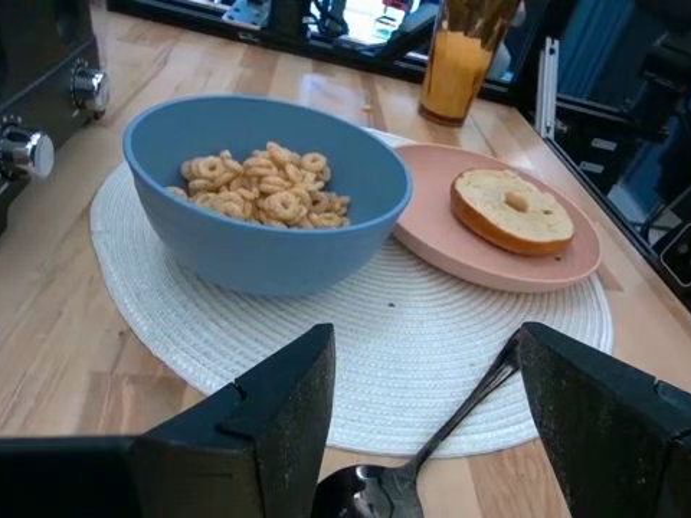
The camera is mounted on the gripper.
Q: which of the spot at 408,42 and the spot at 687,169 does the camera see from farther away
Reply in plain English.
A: From the camera's viewpoint, the farther of the spot at 408,42 and the spot at 687,169 is the spot at 687,169.
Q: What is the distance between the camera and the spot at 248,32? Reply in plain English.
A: The spot at 248,32 appears at a camera distance of 654 millimetres.
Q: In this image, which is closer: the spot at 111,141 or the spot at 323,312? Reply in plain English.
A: Looking at the spot at 111,141 and the spot at 323,312, the camera sits closer to the spot at 323,312.
